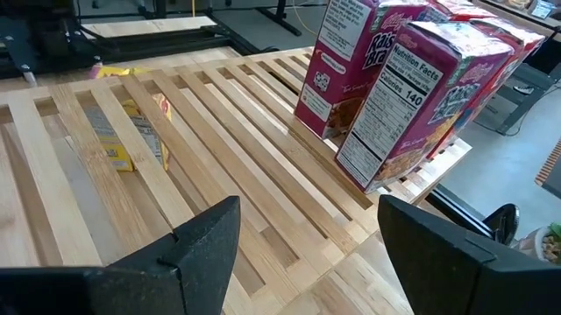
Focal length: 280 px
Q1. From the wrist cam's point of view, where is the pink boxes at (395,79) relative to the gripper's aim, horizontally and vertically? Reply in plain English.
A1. Roughly 5.9 cm to the right and 4.0 cm up.

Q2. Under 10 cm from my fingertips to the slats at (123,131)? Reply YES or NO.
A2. NO.

